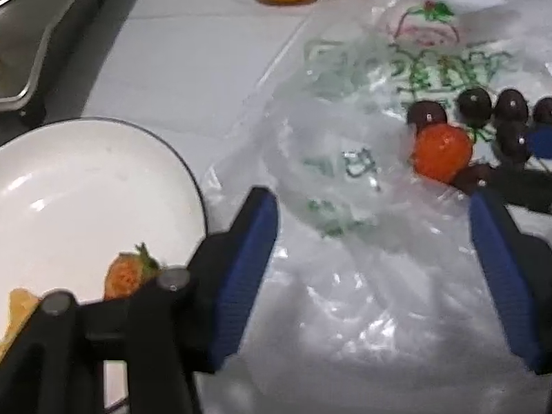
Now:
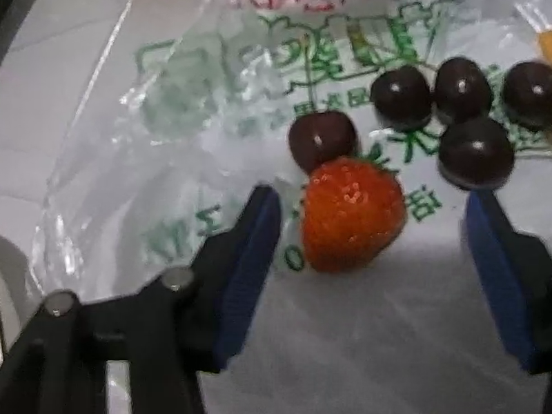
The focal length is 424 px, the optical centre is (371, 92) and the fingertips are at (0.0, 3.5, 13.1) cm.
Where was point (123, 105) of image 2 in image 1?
[297, 75]
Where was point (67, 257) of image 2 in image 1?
[256, 165]
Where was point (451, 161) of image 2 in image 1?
[504, 144]
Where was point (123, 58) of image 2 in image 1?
[297, 47]
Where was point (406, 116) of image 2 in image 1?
[475, 117]
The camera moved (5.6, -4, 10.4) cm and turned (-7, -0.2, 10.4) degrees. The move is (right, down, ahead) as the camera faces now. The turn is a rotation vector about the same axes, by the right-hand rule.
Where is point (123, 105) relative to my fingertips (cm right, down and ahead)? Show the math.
Same point in image 1: (297, 75)
Lens distortion: too large to triangulate
Depth by eye ≈ 16.1 cm
Right of the camera ≈ -10.7 cm
Down from the camera ≈ 0.6 cm
From the fingertips = (right, down, depth) - fingertips = (-10.7, 0.6, 16.1) - (0.0, 3.5, 13.1) = (-10.7, -2.9, 3.0) cm
Between the fingers? no
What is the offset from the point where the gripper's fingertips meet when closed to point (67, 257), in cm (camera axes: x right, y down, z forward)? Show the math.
Same point in image 1: (256, 165)
Lens distortion: too large to triangulate
Depth by eye ≈ 13.1 cm
Right of the camera ≈ -12.4 cm
Down from the camera ≈ 6.8 cm
From the fingertips = (right, down, depth) - fingertips = (-12.4, 6.8, 13.1) - (0.0, 3.5, 13.1) = (-12.4, 3.3, 0.0) cm
Between the fingers? no
